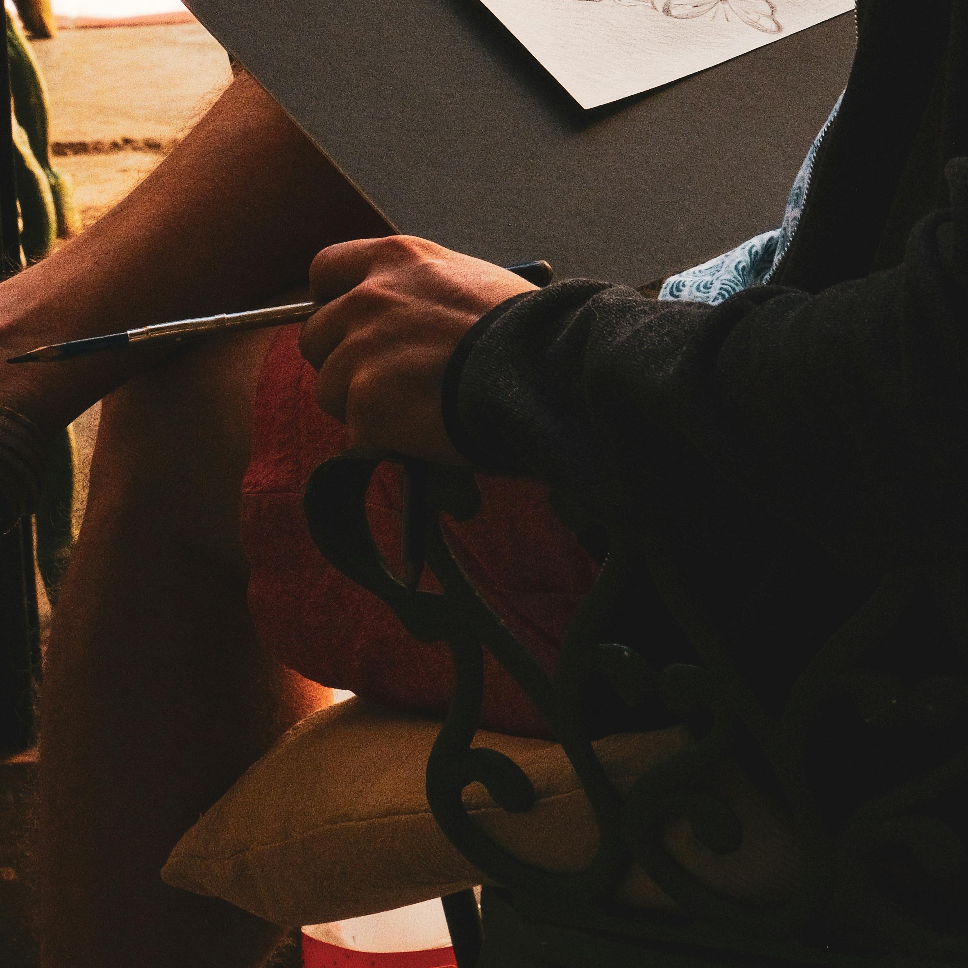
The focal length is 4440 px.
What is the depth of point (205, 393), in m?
2.13
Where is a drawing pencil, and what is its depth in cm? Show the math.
Position in the image: (221, 325)
Edges: (7, 360), (549, 268)
Apparent size = √((549 - 7)² + (360 - 268)²) = 550 px
True size ≈ 24.4 cm
Distance = focal length × true size / apparent size = 4440 × 24.4 / 550 = 197.0 cm
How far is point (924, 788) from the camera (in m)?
1.76
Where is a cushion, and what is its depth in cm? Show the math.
Position in the image: (377, 815)
Edges: (168, 861), (684, 739)
Apparent size = √((684 - 168)² + (861 - 739)²) = 530 px
True size ≈ 23.3 cm
Distance = focal length × true size / apparent size = 4440 × 23.3 / 530 = 195.2 cm
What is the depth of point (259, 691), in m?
2.14
